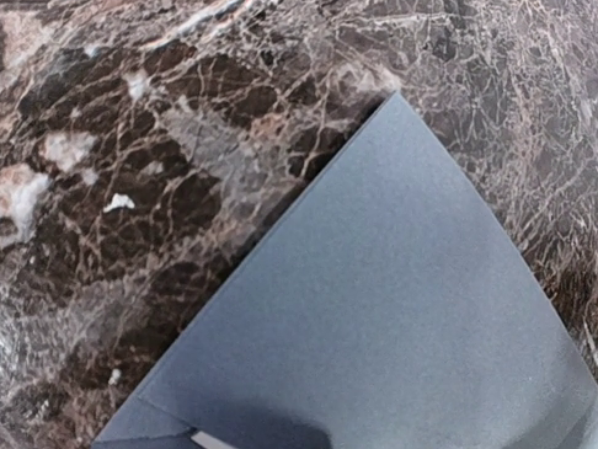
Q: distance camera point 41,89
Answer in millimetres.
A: 74 millimetres
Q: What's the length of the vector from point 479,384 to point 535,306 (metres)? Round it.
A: 0.04 metres
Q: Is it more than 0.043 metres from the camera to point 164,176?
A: Yes
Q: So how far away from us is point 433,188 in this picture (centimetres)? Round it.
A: 11 centimetres
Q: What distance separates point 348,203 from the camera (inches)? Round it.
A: 4 inches
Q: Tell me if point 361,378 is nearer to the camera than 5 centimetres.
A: No
